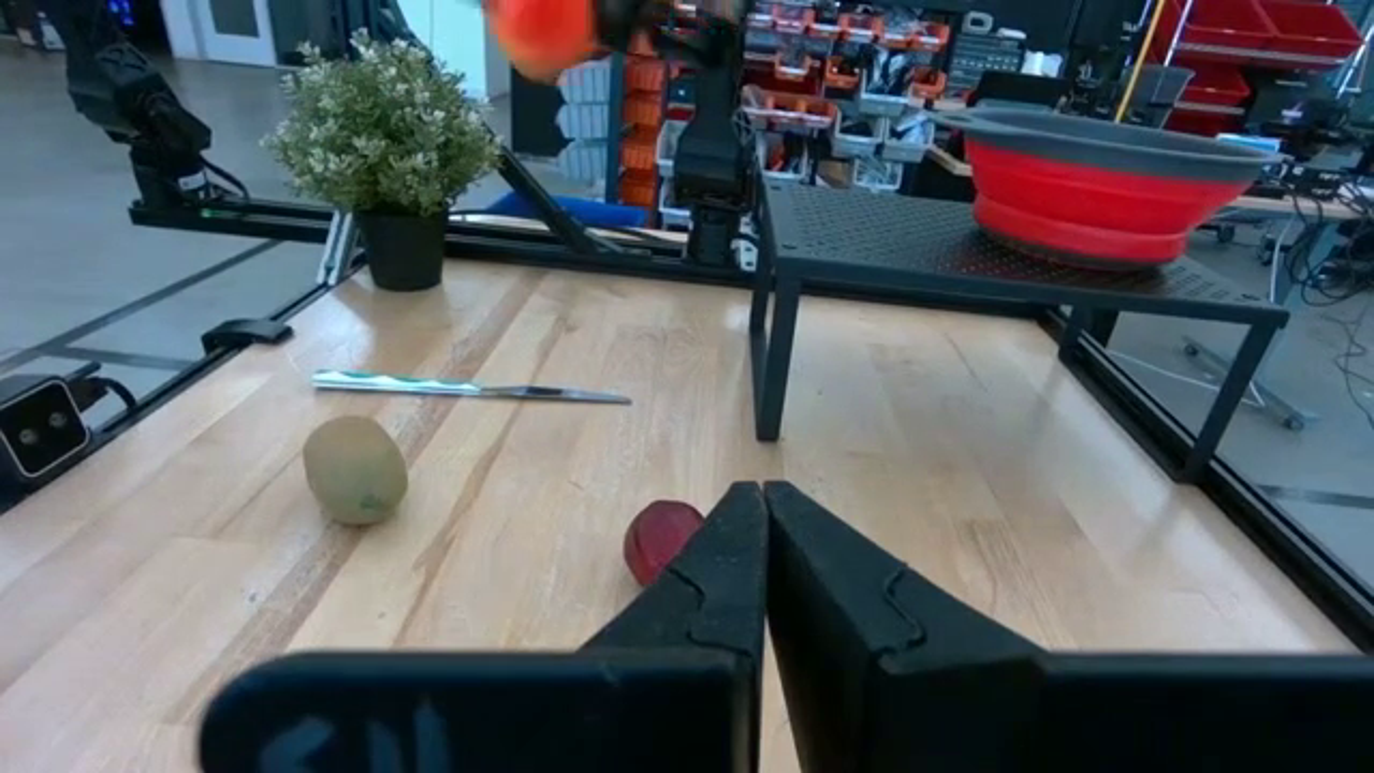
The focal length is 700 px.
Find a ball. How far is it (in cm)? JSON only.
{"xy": [666, 524], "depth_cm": 34.3}
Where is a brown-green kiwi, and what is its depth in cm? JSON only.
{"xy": [355, 462], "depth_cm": 36.1}
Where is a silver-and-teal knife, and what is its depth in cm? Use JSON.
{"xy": [331, 378], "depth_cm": 50.0}
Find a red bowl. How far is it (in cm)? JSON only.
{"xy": [1100, 190], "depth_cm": 41.8}
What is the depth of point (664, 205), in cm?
230.4
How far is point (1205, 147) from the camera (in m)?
0.50
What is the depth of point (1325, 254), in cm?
237.8
